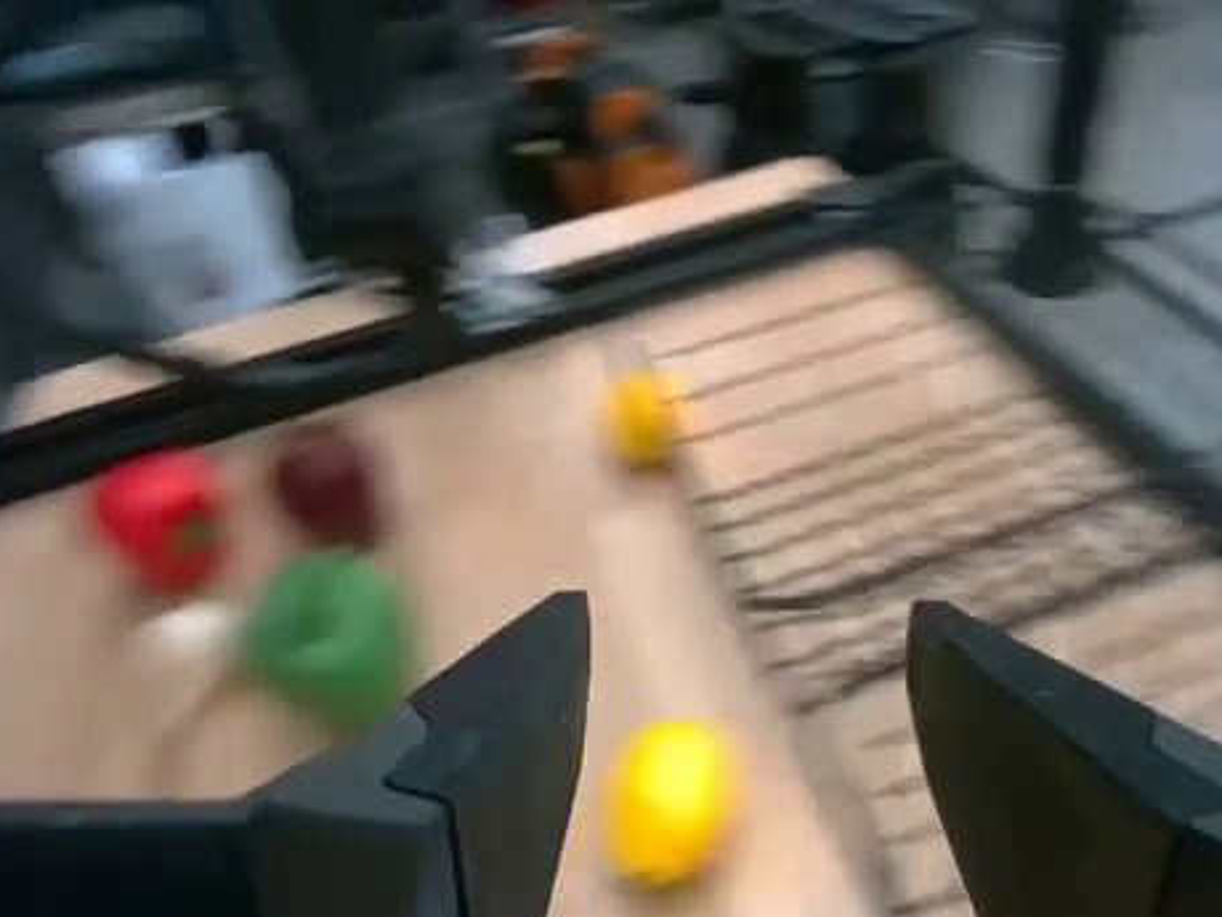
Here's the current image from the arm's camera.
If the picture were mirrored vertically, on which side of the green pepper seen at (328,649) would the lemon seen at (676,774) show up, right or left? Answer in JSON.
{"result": "right"}
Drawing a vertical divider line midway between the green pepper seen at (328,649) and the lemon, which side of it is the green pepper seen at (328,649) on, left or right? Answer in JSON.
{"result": "left"}
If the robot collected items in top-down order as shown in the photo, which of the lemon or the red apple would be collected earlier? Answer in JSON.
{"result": "the red apple"}
